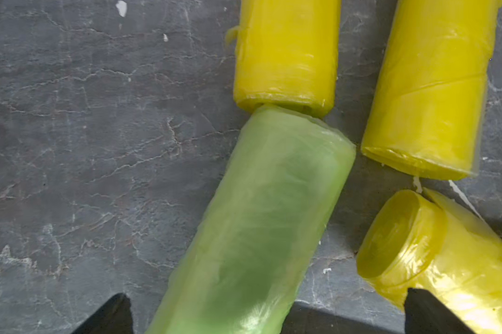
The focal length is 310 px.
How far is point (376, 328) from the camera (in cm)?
16.7
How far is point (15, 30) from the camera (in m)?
0.19
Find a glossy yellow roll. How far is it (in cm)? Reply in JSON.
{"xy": [424, 123], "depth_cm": 14.2}
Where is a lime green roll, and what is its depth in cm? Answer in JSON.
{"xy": [213, 330], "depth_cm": 12.7}
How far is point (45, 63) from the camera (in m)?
0.19
